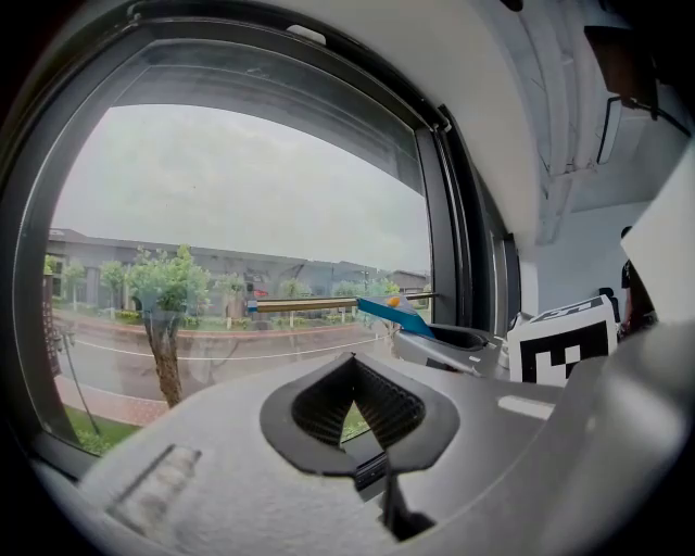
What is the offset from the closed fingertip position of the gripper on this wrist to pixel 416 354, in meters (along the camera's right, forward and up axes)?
(0.054, 0.028, -0.021)

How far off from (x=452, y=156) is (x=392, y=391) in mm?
506

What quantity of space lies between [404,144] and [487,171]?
1.946 feet

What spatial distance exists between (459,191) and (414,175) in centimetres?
12.2

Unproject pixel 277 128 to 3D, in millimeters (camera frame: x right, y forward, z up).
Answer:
(-117, 201, 238)

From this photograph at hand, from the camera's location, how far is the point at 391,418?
67mm

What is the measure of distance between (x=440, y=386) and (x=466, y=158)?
509 millimetres

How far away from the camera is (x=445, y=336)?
0.560 feet

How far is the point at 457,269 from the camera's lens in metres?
0.31

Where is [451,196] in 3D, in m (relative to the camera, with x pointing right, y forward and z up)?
(0.230, 0.317, 0.179)

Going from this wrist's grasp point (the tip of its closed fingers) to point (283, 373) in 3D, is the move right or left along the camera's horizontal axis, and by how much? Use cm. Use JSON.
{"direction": "left", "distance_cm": 4.2}

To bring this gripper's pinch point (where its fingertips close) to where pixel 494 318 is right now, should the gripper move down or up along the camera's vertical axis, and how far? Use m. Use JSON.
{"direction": "down", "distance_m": 0.046}

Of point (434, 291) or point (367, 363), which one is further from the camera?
point (434, 291)

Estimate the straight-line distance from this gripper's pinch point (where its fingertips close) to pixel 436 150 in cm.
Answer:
49.8

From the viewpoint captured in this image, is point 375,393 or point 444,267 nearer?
point 375,393

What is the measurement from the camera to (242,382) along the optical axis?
0.06 m

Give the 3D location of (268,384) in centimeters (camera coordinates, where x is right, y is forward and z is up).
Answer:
(-3.8, 6.4, -5.2)

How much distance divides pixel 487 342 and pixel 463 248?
0.24m

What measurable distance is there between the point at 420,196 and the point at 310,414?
0.46m

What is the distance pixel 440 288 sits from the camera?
1.087ft

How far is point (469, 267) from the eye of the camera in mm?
296

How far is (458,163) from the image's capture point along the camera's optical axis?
1.065ft

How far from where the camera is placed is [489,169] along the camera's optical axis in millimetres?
572

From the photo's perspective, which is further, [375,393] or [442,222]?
[442,222]

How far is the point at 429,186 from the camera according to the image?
361 mm
